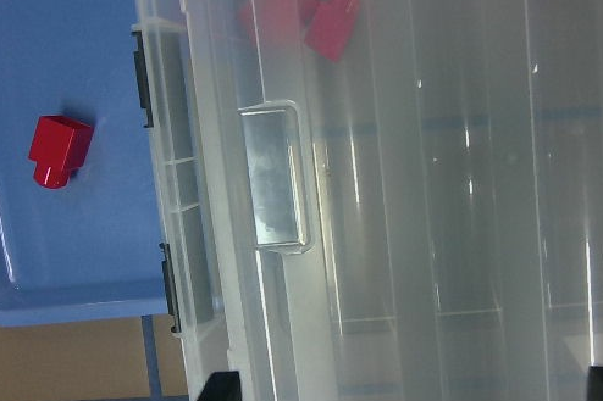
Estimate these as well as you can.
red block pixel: (59,152)
